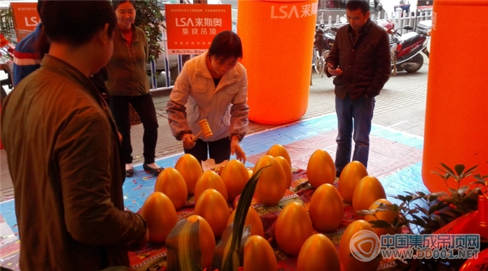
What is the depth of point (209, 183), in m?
1.471
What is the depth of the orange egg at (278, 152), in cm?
172.2
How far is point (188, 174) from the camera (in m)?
1.631
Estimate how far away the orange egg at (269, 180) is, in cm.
144.3
